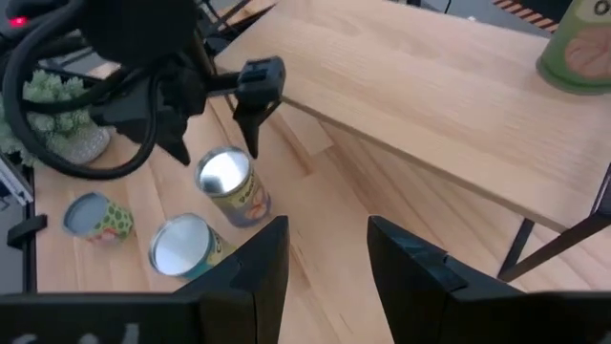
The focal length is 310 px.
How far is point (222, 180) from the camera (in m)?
0.357
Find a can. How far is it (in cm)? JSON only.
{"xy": [227, 181], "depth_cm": 35.5}
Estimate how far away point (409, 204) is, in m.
0.406
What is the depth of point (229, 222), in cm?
43.6
